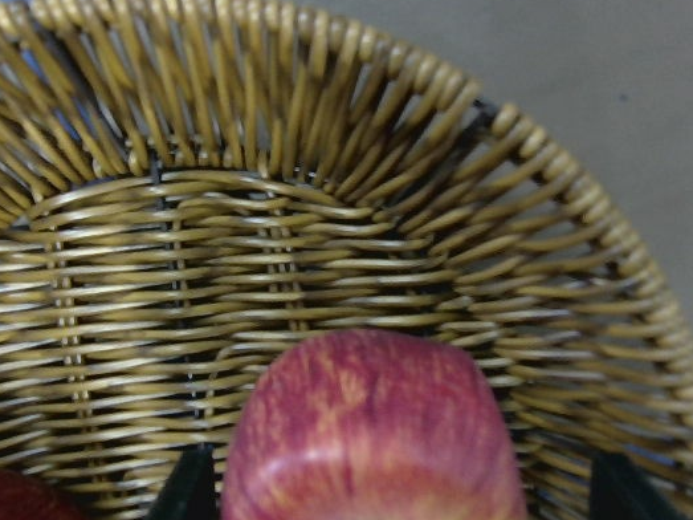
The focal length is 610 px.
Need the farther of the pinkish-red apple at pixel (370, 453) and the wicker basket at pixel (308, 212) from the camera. wicker basket
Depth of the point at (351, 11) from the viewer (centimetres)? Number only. 15.6
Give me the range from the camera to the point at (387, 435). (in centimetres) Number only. 11.1
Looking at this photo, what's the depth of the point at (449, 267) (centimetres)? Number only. 15.8
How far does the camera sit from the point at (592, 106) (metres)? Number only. 0.160
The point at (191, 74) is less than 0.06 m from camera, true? no
